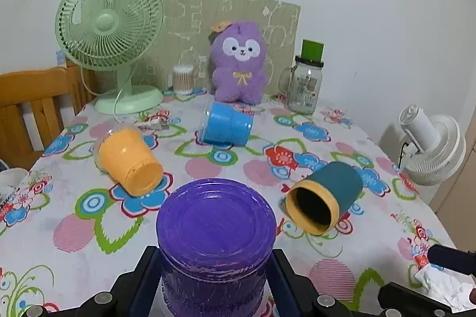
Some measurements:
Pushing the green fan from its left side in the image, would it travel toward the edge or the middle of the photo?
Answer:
The middle.
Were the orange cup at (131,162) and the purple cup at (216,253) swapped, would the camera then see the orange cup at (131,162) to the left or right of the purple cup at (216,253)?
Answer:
Right.
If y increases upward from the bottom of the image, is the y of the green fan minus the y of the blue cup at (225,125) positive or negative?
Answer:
Positive.
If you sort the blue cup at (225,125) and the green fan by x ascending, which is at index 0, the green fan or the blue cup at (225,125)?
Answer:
The green fan.
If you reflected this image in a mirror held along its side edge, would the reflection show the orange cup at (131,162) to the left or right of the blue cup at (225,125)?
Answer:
Right.
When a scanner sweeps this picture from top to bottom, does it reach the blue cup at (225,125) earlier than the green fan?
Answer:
No.
